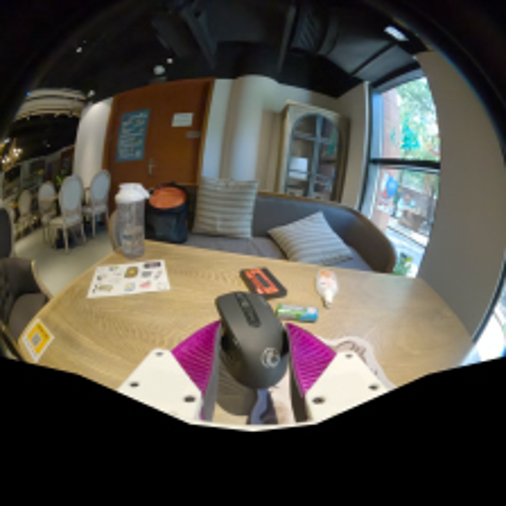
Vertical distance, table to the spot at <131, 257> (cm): 0.0
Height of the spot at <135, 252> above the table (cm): 2.1
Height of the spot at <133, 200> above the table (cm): 17.9
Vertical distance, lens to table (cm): 27.4
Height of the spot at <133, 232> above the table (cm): 8.5
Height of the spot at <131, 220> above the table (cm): 12.2
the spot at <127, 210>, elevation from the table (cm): 15.3
